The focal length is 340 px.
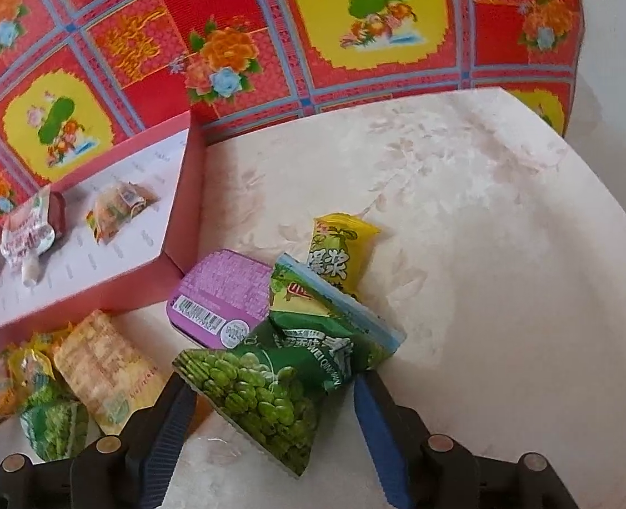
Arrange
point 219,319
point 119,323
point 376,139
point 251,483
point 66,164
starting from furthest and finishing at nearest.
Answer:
point 66,164 → point 376,139 → point 119,323 → point 219,319 → point 251,483

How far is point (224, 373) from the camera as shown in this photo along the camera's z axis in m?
0.095

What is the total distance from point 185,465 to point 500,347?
0.451 ft

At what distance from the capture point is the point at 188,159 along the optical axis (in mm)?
217

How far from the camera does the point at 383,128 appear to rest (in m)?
0.231

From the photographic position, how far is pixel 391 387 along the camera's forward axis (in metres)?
0.121

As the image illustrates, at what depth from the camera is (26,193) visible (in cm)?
27.7

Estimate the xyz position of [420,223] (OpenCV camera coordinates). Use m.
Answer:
(0.054, -0.016, 0.166)

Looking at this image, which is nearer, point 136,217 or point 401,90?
point 136,217

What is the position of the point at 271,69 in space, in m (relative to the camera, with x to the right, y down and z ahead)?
(-0.029, -0.151, 0.247)

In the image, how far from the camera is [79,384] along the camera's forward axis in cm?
12.6

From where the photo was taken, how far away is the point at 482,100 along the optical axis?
24.1 cm

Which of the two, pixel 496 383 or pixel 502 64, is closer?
pixel 496 383

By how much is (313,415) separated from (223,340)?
0.050 meters

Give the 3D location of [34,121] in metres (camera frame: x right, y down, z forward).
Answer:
(-0.256, -0.136, 0.226)

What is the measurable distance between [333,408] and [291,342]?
33 mm

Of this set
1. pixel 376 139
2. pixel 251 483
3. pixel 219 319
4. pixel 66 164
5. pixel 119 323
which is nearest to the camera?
pixel 251 483

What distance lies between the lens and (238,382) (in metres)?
0.095

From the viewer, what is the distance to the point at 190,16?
0.660ft

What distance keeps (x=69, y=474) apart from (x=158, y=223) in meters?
0.191

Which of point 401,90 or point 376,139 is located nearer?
point 376,139

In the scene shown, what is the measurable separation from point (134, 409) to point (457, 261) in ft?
0.505

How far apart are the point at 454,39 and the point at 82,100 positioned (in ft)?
1.057
